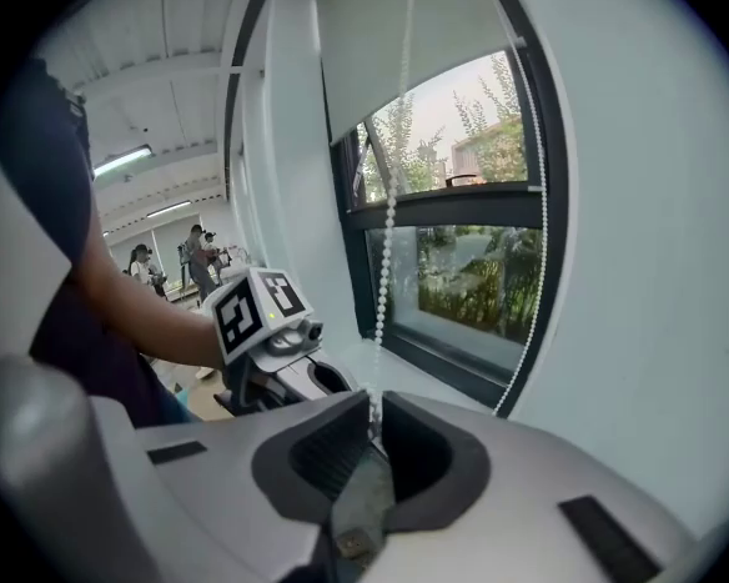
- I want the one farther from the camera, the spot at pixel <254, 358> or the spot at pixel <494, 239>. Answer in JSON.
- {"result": "spot at pixel <494, 239>"}
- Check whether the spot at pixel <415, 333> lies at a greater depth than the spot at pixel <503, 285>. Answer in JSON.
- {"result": true}
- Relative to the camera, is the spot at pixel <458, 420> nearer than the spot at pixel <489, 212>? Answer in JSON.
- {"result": true}
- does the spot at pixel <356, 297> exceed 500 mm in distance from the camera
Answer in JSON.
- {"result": true}
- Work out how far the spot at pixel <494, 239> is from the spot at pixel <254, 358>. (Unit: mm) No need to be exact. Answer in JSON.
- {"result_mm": 682}
